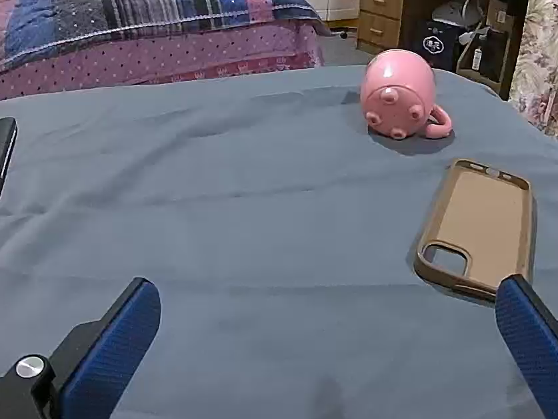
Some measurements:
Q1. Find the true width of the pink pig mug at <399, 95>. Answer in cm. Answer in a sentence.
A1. A grasp on the pink pig mug at <399, 95> requires a jaw opening of about 7.8 cm.

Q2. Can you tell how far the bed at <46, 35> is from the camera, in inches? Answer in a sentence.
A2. Looking through the camera, the bed at <46, 35> is about 35.6 in away.

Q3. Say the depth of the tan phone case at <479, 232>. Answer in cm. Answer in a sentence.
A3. The camera is separated from the tan phone case at <479, 232> by 28.2 cm.

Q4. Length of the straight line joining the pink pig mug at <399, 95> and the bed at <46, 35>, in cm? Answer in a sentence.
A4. The Euclidean distance from the pink pig mug at <399, 95> to the bed at <46, 35> measures 103.0 cm.

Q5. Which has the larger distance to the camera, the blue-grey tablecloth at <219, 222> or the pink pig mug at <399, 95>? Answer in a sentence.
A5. Of the blue-grey tablecloth at <219, 222> and the pink pig mug at <399, 95>, the more distant from the viewpoint is the pink pig mug.

